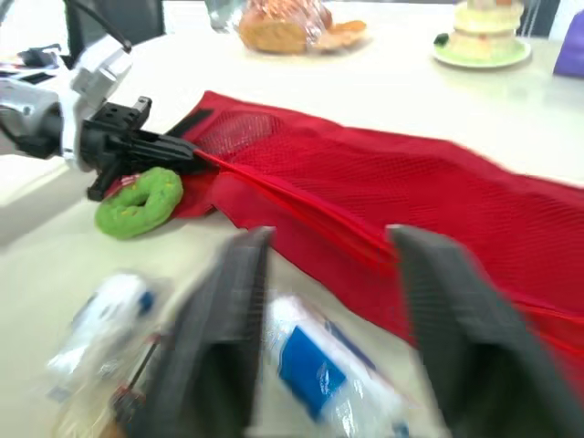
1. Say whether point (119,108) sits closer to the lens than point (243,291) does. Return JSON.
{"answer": false}
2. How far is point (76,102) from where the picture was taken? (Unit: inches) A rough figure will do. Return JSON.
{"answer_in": 11}
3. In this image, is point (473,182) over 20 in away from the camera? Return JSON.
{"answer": false}
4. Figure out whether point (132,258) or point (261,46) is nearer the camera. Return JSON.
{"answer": "point (132,258)"}
